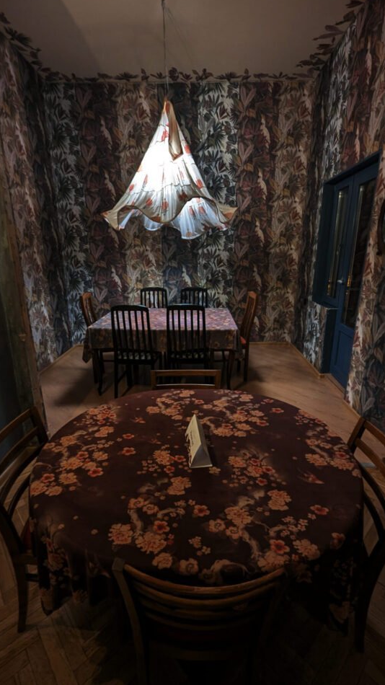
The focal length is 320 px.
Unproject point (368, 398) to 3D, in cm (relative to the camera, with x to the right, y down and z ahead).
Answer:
(139, 44, 255)

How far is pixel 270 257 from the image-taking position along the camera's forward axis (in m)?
4.46

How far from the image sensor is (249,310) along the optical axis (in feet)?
10.7

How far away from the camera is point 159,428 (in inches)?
48.6

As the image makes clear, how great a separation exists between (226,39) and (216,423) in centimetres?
374

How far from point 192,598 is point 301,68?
190 inches

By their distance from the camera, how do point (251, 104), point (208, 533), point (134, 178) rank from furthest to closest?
1. point (251, 104)
2. point (134, 178)
3. point (208, 533)

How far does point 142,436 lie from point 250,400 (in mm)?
532

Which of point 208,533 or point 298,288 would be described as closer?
point 208,533

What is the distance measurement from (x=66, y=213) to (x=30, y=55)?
161cm

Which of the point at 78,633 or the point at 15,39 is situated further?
the point at 15,39

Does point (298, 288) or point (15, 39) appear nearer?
point (15, 39)

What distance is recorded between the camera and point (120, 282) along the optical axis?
4.51m

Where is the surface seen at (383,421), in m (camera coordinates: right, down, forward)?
(1.42, 0.58, 2.39)

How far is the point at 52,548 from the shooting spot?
82cm

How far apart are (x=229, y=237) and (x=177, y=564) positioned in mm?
4167

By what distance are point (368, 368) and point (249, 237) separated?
2.55 meters

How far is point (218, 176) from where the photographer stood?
13.7ft

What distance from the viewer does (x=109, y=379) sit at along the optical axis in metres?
3.49

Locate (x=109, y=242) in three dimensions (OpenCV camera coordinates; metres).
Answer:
(-1.15, -1.38, 4.37)

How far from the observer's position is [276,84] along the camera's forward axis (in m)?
3.85

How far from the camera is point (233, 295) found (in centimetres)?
457

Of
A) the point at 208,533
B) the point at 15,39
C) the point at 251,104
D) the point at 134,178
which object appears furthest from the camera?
the point at 251,104
